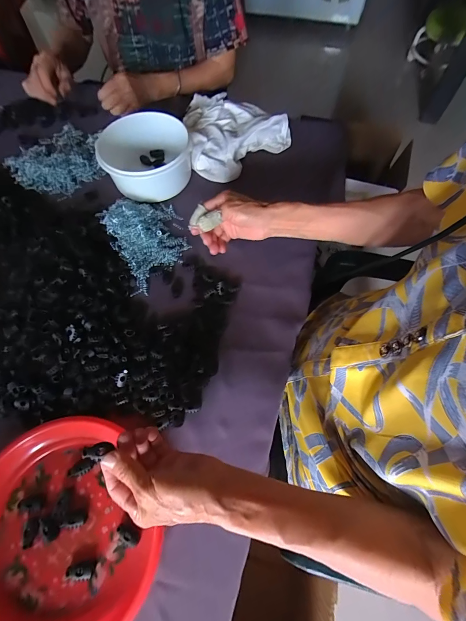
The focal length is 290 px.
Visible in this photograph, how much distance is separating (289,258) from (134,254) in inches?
10.14

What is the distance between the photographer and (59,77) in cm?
59.8

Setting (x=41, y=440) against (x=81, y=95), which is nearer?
(x=41, y=440)

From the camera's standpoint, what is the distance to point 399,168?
3.307 feet

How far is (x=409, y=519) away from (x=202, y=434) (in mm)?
234

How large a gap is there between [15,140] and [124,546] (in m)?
0.78

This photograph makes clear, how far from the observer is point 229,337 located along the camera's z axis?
428mm

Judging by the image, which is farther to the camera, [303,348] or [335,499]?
[303,348]

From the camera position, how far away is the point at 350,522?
0.27 meters

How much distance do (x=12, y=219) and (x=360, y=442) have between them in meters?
0.65

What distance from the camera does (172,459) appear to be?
0.30m

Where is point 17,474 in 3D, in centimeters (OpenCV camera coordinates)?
(-26.8, 20.3, 35.9)

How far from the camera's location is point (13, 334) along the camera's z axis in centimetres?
39.5

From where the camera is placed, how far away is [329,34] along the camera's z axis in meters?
2.03

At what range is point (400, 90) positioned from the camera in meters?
1.63

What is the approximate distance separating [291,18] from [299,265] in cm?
230.7

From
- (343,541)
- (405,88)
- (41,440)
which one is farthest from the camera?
(405,88)

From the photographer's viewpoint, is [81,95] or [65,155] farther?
[81,95]

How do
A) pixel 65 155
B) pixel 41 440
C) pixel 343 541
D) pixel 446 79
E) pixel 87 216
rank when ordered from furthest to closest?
pixel 446 79 → pixel 65 155 → pixel 87 216 → pixel 41 440 → pixel 343 541

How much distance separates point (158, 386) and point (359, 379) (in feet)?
0.84

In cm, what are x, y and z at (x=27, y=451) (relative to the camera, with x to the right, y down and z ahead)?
(-25.6, 17.5, 36.0)

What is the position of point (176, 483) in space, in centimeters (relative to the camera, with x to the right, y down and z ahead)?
(-5.0, 15.4, 25.7)

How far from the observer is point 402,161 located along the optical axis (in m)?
1.00
